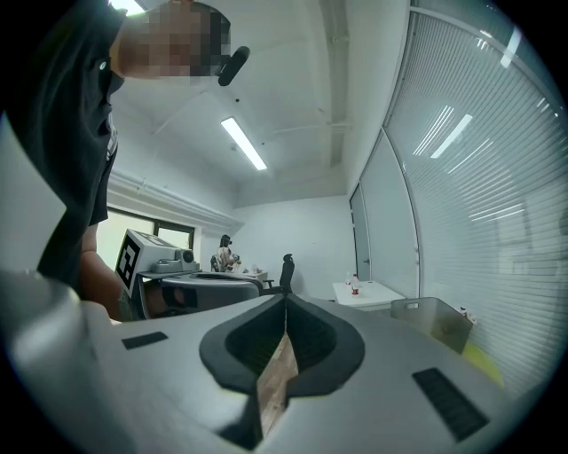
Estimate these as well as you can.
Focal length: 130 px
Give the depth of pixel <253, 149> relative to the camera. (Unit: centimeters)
191.6 cm
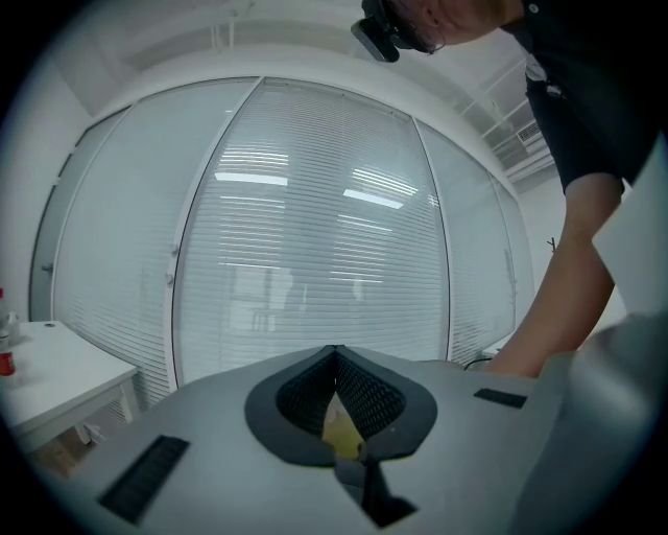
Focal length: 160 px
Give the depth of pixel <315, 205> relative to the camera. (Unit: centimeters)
53.4 cm
